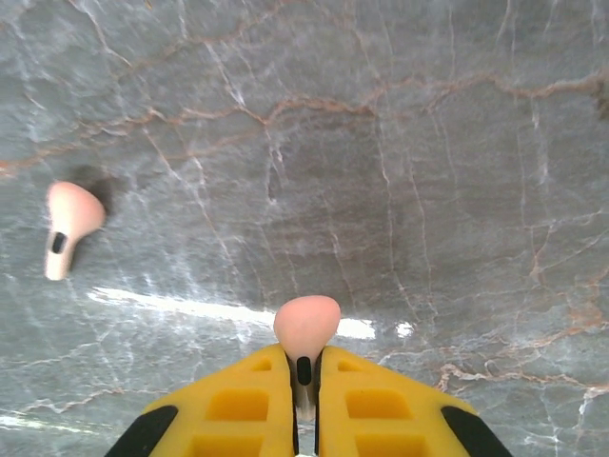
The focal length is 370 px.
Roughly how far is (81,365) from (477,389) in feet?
0.447

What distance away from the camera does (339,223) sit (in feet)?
0.369

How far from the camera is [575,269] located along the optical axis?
113mm

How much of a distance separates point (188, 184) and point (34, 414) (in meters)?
0.106

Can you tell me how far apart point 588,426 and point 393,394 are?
10.3 centimetres

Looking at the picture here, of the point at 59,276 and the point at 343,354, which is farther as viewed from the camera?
the point at 59,276

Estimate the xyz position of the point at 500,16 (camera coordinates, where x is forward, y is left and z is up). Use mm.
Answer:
(97, -51, 55)

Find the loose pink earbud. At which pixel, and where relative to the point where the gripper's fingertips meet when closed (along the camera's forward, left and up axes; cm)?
[71, 224], offset (1.1, 6.7, 3.6)

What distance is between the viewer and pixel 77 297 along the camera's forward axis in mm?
123

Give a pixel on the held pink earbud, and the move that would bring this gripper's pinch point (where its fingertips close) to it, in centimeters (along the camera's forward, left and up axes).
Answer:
(306, 329), offset (0.2, 0.1, 0.8)

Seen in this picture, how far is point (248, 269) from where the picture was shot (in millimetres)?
117

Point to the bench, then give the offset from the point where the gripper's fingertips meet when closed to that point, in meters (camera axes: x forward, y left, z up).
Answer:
(428, 143), offset (0.012, -0.034, 0.059)

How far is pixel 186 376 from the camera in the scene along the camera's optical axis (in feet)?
0.420

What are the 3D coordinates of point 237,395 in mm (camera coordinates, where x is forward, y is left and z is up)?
(71, 14, -33)

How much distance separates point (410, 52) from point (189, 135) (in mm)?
66

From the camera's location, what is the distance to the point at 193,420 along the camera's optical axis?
0.197 ft

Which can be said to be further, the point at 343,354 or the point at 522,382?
the point at 522,382

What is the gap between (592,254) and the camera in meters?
0.111

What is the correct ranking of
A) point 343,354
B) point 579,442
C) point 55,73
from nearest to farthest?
1. point 343,354
2. point 55,73
3. point 579,442

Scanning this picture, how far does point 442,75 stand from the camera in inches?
3.99
